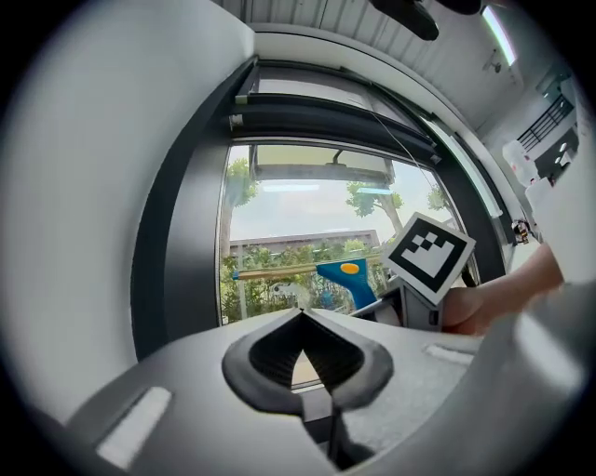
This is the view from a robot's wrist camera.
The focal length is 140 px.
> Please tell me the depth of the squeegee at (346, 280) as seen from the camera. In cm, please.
Its depth is about 19.1 cm.
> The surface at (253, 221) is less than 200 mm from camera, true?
No
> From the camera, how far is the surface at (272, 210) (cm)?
Close to 31.6 cm.
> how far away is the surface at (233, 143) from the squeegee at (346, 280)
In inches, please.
Straight line: 16.6 in.
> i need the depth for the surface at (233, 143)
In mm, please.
It's roughly 315 mm from the lens.
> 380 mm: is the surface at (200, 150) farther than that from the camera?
No
